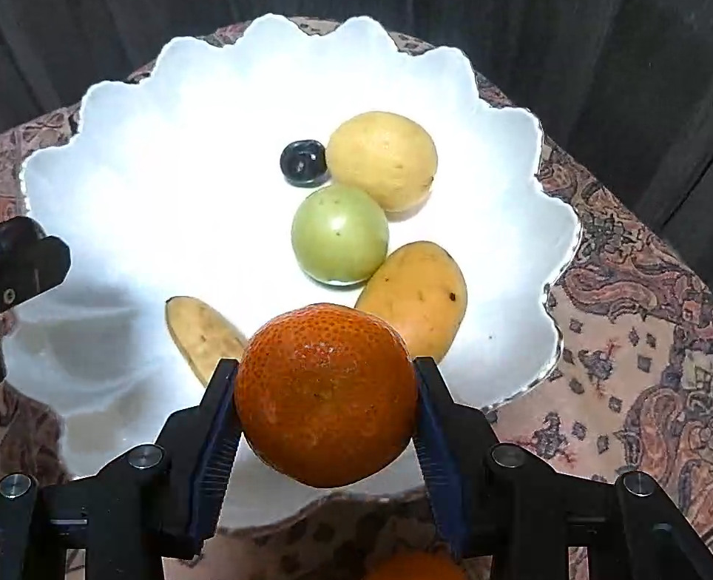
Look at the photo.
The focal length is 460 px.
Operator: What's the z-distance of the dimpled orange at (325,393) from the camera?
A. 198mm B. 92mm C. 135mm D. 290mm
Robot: B. 92mm
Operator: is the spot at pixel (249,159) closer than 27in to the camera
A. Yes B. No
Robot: A. Yes
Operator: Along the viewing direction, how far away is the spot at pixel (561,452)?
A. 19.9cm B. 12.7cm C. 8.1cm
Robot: A. 19.9cm
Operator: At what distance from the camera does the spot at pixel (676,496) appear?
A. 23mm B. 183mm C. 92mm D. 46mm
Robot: B. 183mm
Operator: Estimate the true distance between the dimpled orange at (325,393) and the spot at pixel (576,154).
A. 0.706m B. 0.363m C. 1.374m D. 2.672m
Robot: B. 0.363m
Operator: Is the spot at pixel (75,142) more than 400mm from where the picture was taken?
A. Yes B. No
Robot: B. No
